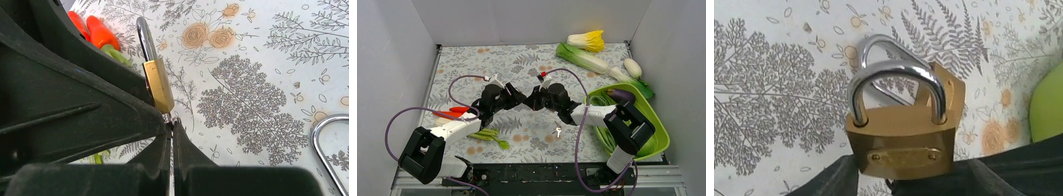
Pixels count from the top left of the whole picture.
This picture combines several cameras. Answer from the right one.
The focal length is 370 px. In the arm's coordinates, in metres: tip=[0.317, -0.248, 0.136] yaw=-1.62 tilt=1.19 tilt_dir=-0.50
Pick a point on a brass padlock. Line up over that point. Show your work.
Brass padlock: pixel (900, 139)
Where the gripper would land: (910, 166)
Gap right in the image ≈ -0.011 m
Gap up in the image ≈ 0.009 m
Image right, in the arm's axes = (cos(yaw), sin(yaw)) = (cos(-1.62), sin(-1.62)) = (-0.049, -0.999)
Image up, in the arm's axes = (-sin(yaw), cos(yaw)) = (0.999, -0.049)
Move = gap right × image right + gap up × image up = -0.011 × (-0.049, -0.999) + 0.009 × (0.999, -0.049) = (0.010, 0.011) m
New position = tip + move = (0.317, -0.248) + (0.010, 0.011) = (0.327, -0.237) m
Length of the move = √(0.010² + 0.011²) = 0.015 m
Lined up to begin with (within 0.02 m)? 0.015 < 0.02, so yes
